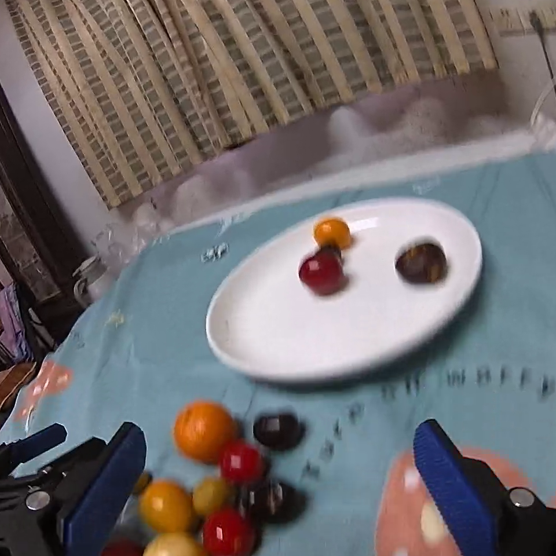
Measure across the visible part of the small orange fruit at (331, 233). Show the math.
True size ≈ 4.0 cm
Opposite edges: (313, 233), (350, 233)
Size in pixels = 350 - 313 = 37 px
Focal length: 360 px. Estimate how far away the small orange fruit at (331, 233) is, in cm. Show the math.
Depth = focal length * true size / size in pixels = 360 * 4.0 / 37 = 38.9 cm
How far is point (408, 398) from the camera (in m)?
0.21
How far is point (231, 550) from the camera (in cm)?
16.5
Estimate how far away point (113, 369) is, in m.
0.41
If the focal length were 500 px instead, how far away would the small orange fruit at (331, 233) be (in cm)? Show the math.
Depth = focal length * true size / size in pixels = 500 * 4.0 / 37 = 54.1 cm
